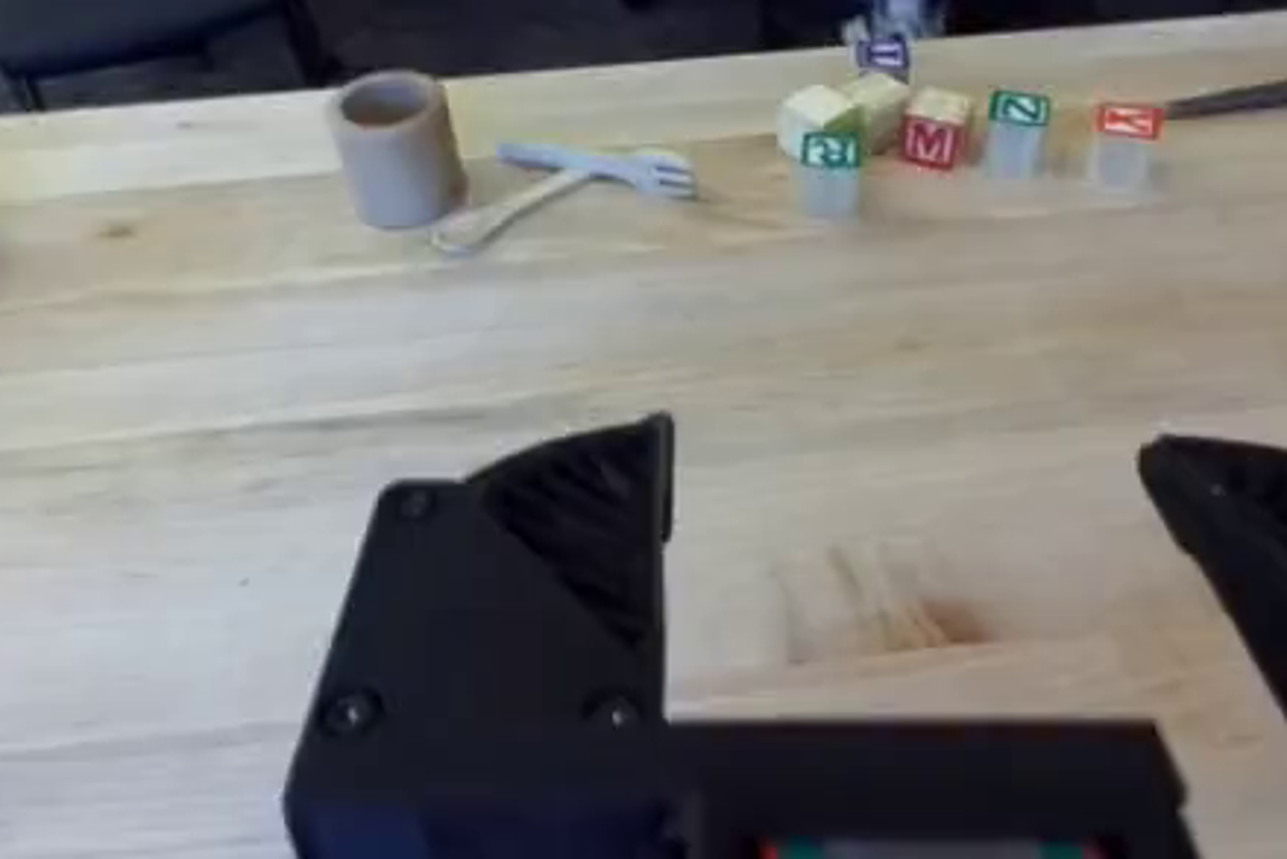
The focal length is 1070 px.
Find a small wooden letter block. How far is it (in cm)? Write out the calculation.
Location: (939, 109)
Edges: (929, 168), (942, 93)
Span in pixels = √((942 − 929)² + (168 − 93)²) = 76 px
Physical span ≈ 3.8 cm
Depth = focal length × physical span / span in pixels = 1070 × 3.8 / 76 = 53.5 cm
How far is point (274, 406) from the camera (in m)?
0.463
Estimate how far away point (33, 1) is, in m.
1.666
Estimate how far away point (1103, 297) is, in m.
0.487
